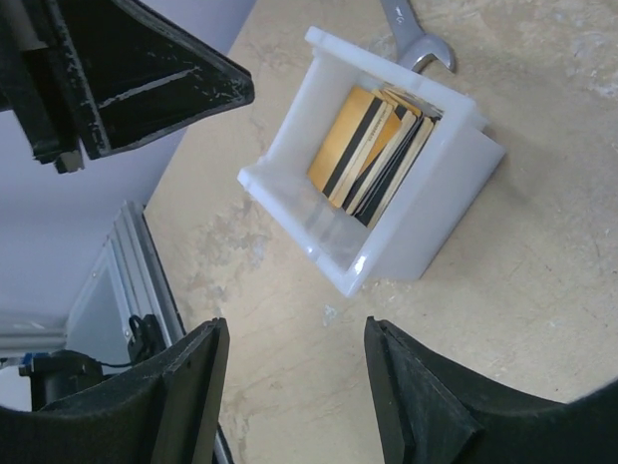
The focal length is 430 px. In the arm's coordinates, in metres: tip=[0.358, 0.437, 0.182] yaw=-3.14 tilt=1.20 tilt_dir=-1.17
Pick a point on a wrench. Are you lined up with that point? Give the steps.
Wrench: pixel (423, 47)
Spot straight below the gripper: (485, 315)
Gap right in the picture ≈ -0.025 m
Gap up in the picture ≈ 0.192 m
Picture right, in the arm's axes = (cos(yaw), sin(yaw)) = (cos(-3.14), sin(-3.14)) = (-1.000, -0.002)
Picture up, in the arm's axes = (-sin(yaw), cos(yaw)) = (0.002, -1.000)
Move = gap right × picture right + gap up × picture up = -0.025 × (-1.000, -0.002) + 0.192 × (0.002, -1.000) = (0.025, -0.192) m
New position = tip + move = (0.358, 0.437) + (0.025, -0.192) = (0.383, 0.245) m
Length of the move = √(0.025² + (-0.192)²) = 0.194 m
Lined up (within 0.02 m)? 0.194 ≥ 0.02, so no
